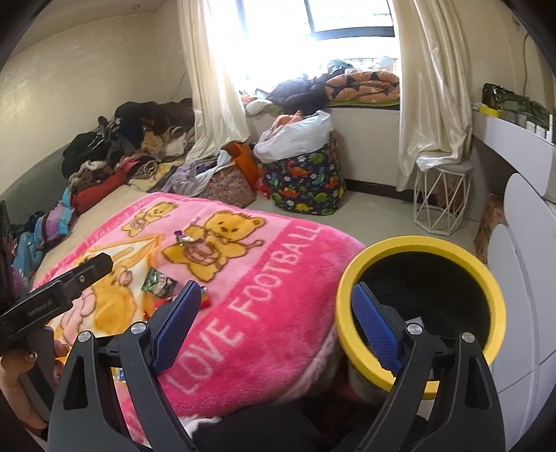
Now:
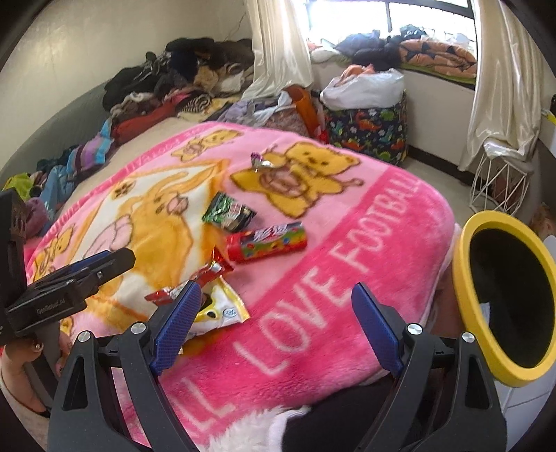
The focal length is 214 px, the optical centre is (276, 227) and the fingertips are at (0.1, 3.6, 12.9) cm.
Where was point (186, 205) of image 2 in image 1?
[130, 278]
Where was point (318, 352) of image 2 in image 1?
[218, 377]
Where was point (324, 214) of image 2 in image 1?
[227, 276]
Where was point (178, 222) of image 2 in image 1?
[126, 292]
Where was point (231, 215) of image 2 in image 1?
[159, 285]
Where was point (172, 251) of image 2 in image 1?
[123, 315]
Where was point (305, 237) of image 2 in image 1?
[207, 297]
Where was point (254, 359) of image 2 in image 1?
[177, 383]
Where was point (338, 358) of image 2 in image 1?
[233, 382]
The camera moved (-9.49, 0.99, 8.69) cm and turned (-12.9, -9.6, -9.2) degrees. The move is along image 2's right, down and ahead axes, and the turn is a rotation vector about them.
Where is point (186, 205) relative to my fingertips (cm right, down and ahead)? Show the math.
Same point in image 1: (130, 278)
Lens distortion: too large to triangulate
Depth ≈ 32.1 cm
Right of the camera ≈ -14.6 cm
Down from the camera ≈ -3.5 cm
Offset = (right, down, depth) - fingertips = (-14.6, -3.5, 32.1) - (0.1, 3.6, 12.9) = (-14.7, -7.1, 19.2) cm
Would closing now pinch that exact spot? no
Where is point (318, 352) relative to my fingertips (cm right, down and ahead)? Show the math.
Same point in image 1: (218, 377)
Lens distortion: too large to triangulate
Depth ≈ 16.5 cm
Right of the camera ≈ 3.7 cm
Down from the camera ≈ 11.2 cm
Offset = (right, down, depth) - fingertips = (3.7, 11.2, 16.5) - (0.1, 3.6, 12.9) = (3.6, 7.6, 3.6) cm
Would closing now pinch that exact spot? no
